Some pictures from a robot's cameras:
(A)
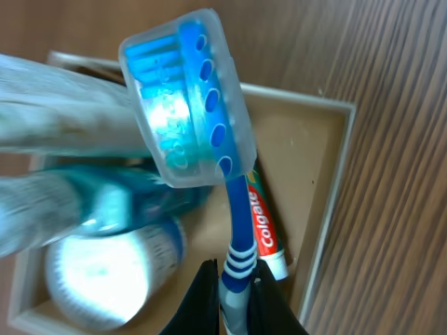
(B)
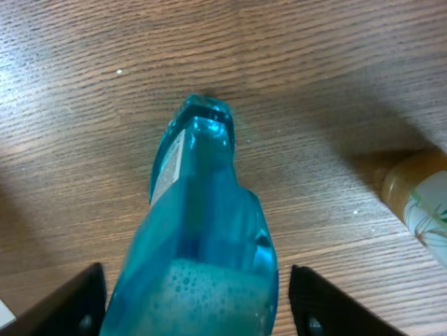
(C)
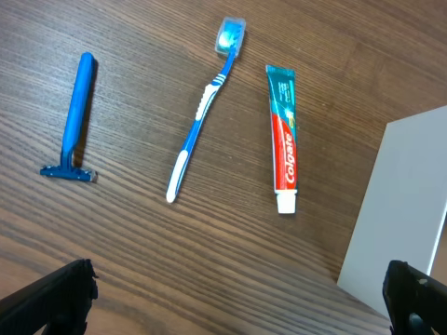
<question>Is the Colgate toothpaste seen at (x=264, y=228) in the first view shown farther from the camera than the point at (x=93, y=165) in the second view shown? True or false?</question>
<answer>true</answer>
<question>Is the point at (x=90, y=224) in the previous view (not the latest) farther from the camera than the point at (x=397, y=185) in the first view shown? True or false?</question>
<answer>false</answer>
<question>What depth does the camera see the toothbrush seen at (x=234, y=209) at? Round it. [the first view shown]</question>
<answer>8 cm</answer>
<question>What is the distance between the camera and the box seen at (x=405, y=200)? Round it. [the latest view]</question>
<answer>25 cm</answer>
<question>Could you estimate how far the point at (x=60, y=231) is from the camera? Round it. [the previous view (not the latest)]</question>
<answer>20 cm</answer>
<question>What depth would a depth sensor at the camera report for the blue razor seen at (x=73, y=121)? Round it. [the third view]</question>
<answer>26 cm</answer>
